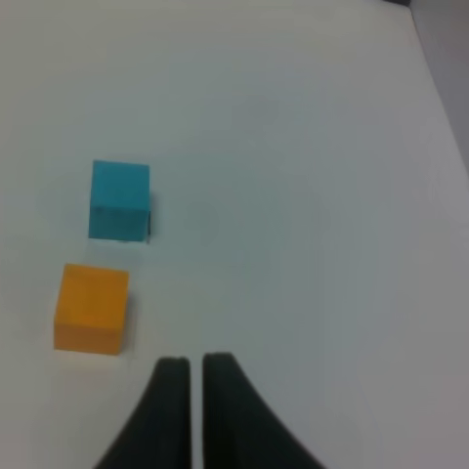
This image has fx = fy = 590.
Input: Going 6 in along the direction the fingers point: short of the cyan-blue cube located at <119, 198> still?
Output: yes
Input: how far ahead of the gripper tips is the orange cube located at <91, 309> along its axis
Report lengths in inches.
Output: 8.2
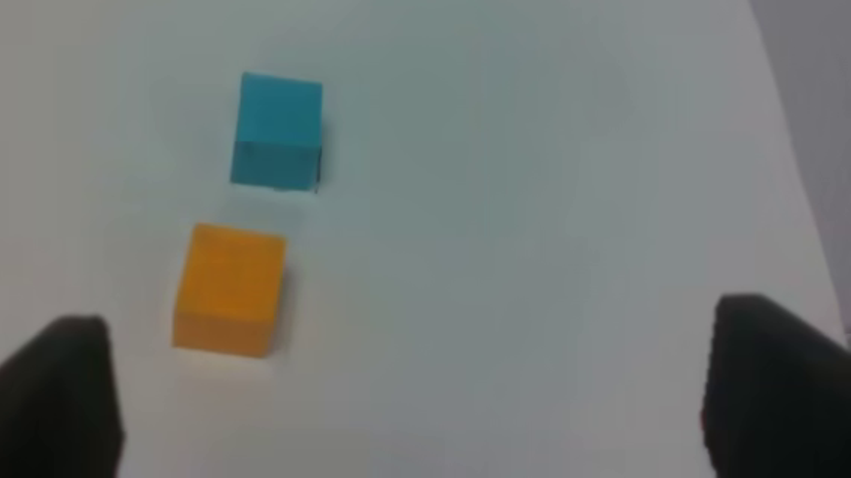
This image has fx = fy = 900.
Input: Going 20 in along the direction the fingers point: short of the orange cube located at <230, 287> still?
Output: no
